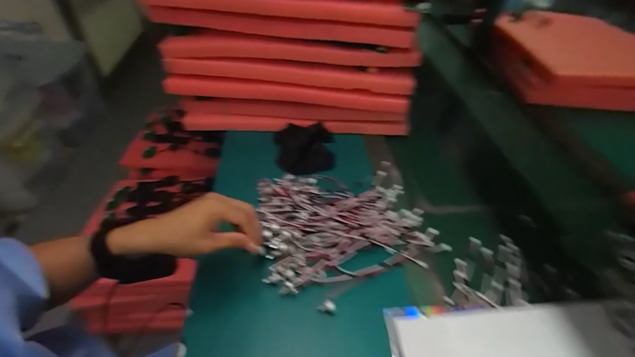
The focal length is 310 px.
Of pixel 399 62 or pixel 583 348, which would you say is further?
pixel 399 62

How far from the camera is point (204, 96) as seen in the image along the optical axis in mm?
657

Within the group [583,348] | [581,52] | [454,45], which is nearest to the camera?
[583,348]

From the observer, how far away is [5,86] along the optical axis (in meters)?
1.399

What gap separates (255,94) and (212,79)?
9.1cm

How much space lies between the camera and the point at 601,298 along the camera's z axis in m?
0.444

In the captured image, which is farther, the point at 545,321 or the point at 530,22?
the point at 530,22

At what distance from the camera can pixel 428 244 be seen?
483 mm

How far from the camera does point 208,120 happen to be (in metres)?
0.679

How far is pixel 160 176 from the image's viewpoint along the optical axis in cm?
119.4

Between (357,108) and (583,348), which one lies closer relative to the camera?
(583,348)

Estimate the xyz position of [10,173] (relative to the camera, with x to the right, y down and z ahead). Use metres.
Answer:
(-1.235, -0.019, 1.242)

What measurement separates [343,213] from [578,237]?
0.403 metres

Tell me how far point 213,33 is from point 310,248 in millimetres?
452

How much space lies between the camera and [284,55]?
0.589m

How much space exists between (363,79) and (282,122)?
199mm

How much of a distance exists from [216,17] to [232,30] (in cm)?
3.3

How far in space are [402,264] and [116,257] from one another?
0.373 m

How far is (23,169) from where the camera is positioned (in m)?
1.278

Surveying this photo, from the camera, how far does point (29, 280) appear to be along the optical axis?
286mm

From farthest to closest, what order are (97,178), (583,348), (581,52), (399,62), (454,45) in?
(97,178) → (454,45) → (581,52) → (399,62) → (583,348)

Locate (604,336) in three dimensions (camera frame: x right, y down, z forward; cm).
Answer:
(36.3, 20.0, 39.0)

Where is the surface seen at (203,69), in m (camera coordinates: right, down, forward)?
(-0.228, -0.218, 0.619)
